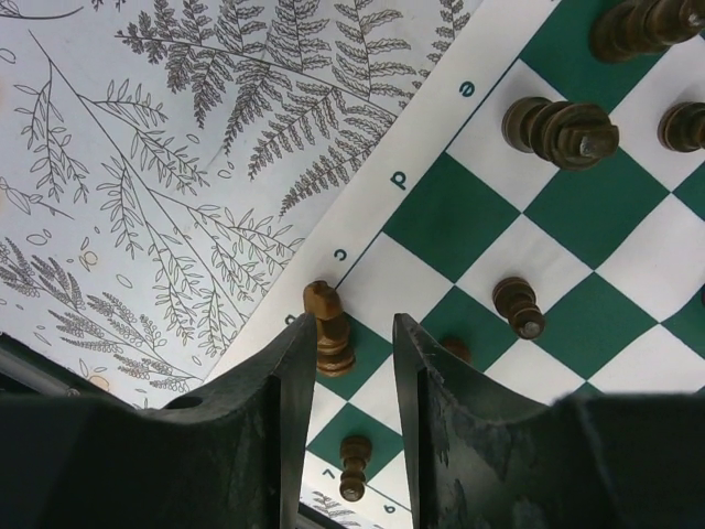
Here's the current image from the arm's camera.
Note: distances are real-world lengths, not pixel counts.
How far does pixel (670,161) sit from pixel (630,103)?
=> ~2.6cm
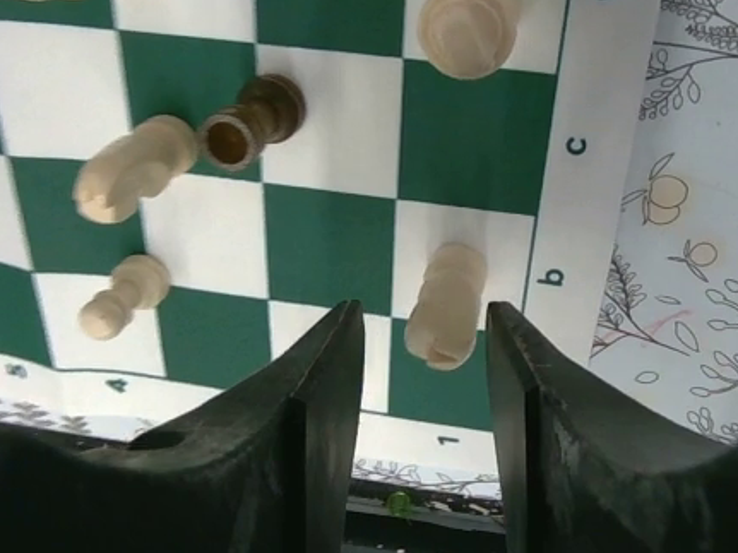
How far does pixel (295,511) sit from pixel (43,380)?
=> ~18.3cm
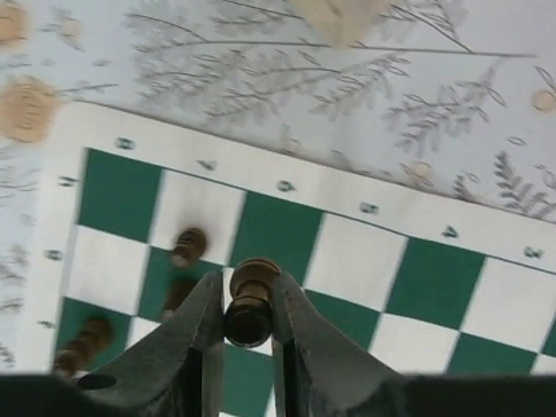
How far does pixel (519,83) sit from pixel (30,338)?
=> ~25.5cm
